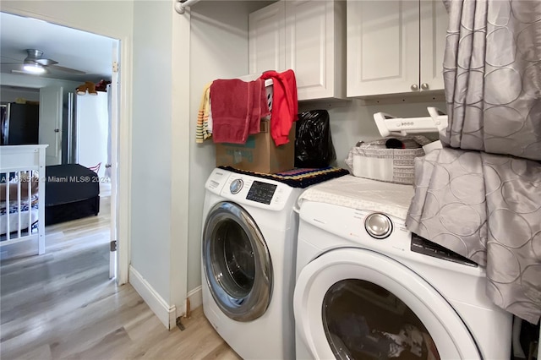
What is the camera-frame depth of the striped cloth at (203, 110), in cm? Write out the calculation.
Opposite edges: (204, 88), (204, 141)
Real span across the line of sight ~ 32.8 cm
Span in the image = 141 - 88 = 53 px
Focal length ~ 270 px
Distance from the camera = focal length * real span / span in the image = 270 * 32.8 / 53 = 167.1 cm
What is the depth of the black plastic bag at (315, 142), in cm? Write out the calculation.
Opposite edges: (315, 109), (315, 168)
Real span across the line of sight ~ 37.4 cm
Span in the image = 168 - 109 = 59 px
Distance from the camera = focal length * real span / span in the image = 270 * 37.4 / 59 = 171.2 cm
